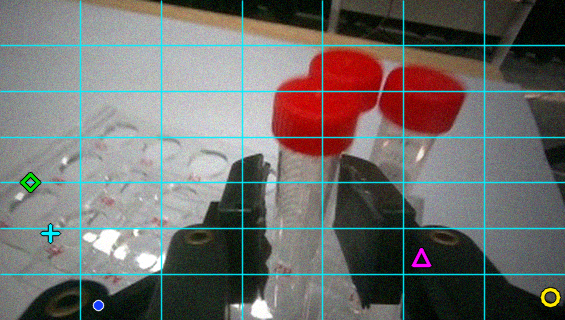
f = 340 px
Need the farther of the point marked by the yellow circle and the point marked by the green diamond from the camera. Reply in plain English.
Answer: In this photo, of the point marked by the yellow circle and the point marked by the green diamond, the more distant one is the point marked by the yellow circle.
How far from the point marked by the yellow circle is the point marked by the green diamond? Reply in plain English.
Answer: The vector from the point marked by the green diamond to the point marked by the yellow circle has a length of 25.9 cm.
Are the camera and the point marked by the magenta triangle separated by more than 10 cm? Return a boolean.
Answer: false
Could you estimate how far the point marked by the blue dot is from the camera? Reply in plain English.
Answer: The distance from the camera to the point marked by the blue dot comes out to 5.3 cm.
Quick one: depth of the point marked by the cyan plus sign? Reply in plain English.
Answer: The estimated depth of the point marked by the cyan plus sign from the camera is 11.4 cm.
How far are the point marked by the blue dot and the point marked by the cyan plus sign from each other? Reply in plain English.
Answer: A string stretched from the point marked by the blue dot to the point marked by the cyan plus sign would measure 8.0 cm.
